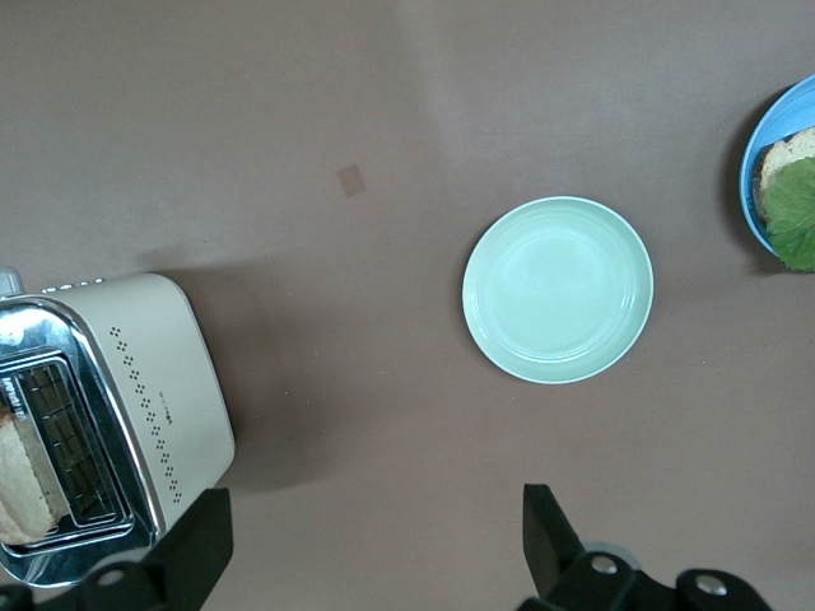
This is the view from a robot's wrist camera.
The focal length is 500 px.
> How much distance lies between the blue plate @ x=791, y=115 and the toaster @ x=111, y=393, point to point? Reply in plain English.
~67.8 cm
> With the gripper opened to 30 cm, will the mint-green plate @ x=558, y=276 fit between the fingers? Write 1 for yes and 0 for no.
1
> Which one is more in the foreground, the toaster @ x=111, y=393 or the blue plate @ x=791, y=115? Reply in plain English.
Looks like the toaster.
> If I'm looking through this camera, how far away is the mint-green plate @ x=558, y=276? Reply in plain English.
Its depth is about 52.8 cm.
